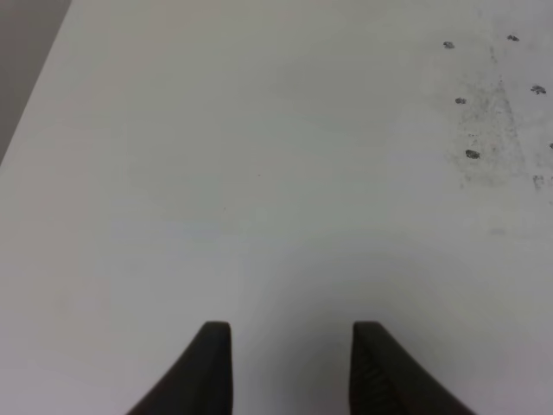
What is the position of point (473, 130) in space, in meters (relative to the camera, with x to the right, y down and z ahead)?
(0.173, -0.065, 0.462)

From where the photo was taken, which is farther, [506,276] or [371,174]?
[371,174]

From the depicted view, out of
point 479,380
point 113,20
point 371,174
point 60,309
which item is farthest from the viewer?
point 113,20

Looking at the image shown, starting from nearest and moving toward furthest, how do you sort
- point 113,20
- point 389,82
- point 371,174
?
point 371,174 → point 389,82 → point 113,20

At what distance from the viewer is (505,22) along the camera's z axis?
539mm

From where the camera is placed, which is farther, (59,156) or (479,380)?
(59,156)

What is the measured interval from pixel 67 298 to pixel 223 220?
12.7 centimetres

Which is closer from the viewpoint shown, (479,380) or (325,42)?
(479,380)

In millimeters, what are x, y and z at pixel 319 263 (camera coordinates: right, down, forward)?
(32, 43, 392)

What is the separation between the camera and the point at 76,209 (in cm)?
43.1

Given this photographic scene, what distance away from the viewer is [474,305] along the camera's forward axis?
1.206ft

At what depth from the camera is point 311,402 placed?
1.093 ft

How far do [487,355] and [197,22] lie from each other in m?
0.431

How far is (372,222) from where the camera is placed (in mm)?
411

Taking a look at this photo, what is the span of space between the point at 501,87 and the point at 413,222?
0.178 m

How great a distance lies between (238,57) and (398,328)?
31.4 centimetres

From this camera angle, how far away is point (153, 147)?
18.37 inches

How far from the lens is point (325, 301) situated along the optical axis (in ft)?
1.225

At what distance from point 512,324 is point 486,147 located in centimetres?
16.1

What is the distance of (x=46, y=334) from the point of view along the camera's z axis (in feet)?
1.206

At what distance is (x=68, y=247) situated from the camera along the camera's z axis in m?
0.409

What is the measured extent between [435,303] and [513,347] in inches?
2.20

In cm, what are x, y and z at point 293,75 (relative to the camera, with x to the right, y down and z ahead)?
(1.7, -12.7, 51.2)
